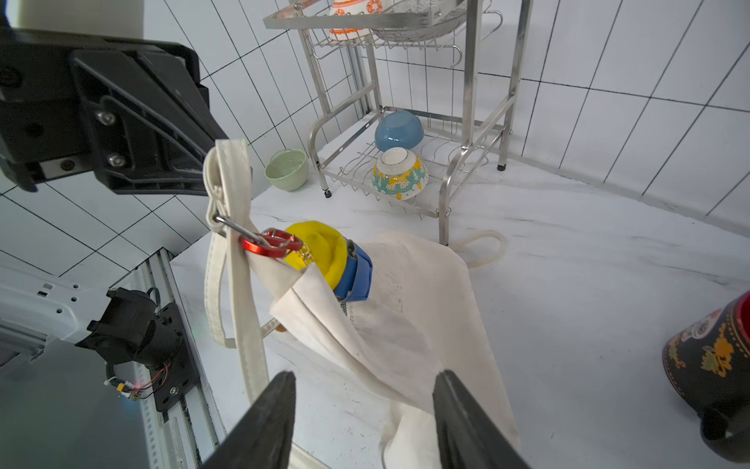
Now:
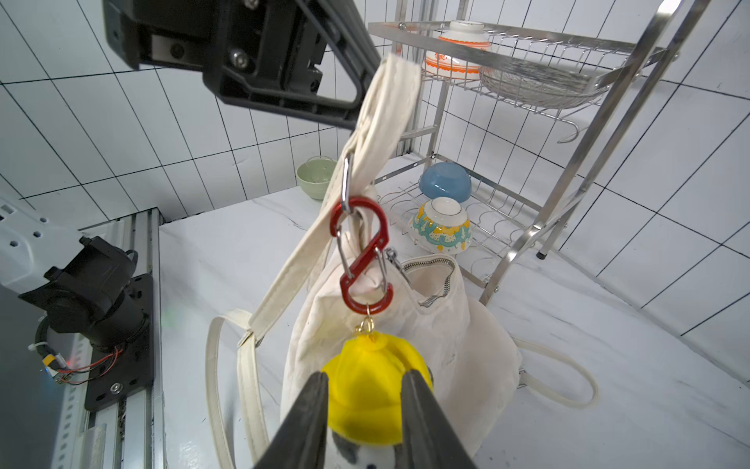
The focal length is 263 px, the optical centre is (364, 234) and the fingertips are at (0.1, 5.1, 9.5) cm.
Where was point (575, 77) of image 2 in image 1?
[416, 15]
